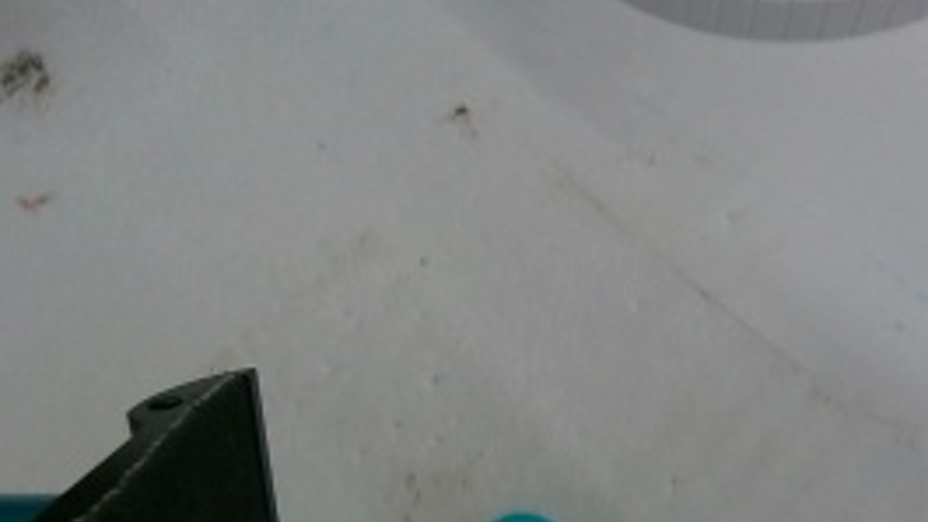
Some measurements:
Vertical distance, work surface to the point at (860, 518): 0 millimeters
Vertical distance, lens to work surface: 183 millimeters
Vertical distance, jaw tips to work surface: 76 millimeters
